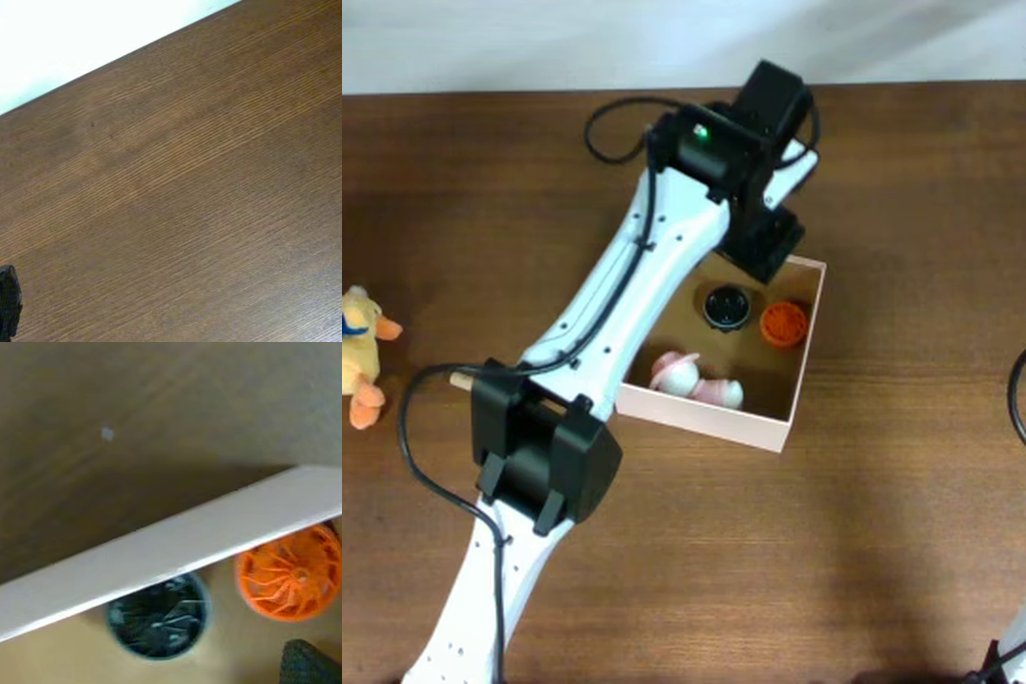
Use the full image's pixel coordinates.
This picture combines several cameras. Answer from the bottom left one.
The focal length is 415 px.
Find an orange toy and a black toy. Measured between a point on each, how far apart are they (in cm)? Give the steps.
Orange toy: at (293, 572), depth ≈ 19.5 cm
Black toy: at (159, 613), depth ≈ 20.1 cm
Difference in the image plane ≈ 6.6 cm
Depth difference = 20.1 − 19.5 = 0.6 cm
Distance = √(difference in the image plane² + depth difference²) = √(6.6² + 0.6²) = 6.6 cm
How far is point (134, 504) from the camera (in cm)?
22.1
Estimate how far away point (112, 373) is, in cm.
21.2
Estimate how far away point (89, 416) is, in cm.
21.6
